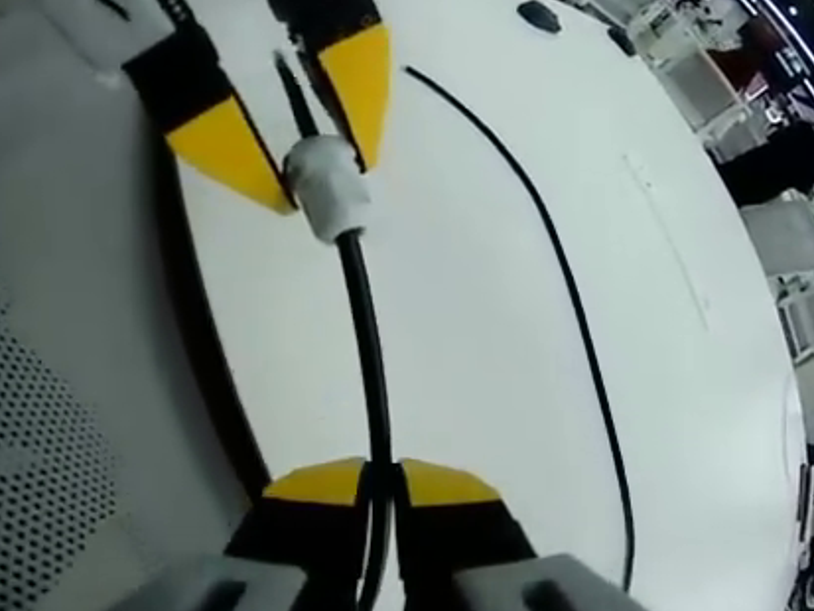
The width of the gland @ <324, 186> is 19 millimetres.
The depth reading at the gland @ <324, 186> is 106 millimetres.
